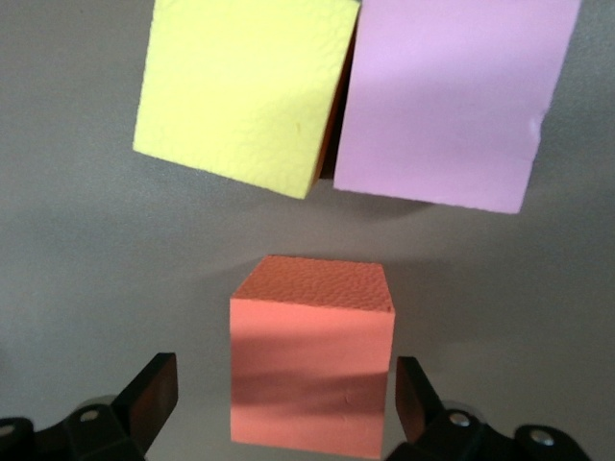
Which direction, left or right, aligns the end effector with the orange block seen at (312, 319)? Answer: Right.
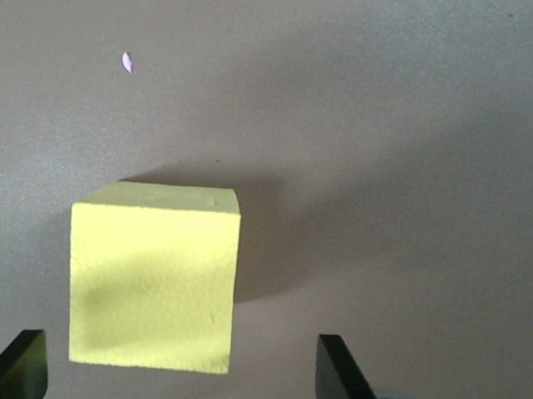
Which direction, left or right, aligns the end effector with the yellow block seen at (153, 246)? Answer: Left.
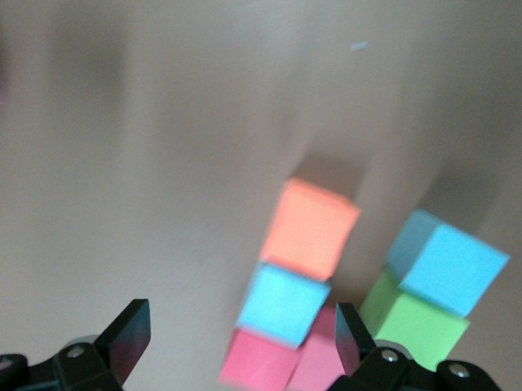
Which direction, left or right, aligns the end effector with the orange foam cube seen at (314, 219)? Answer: Right.
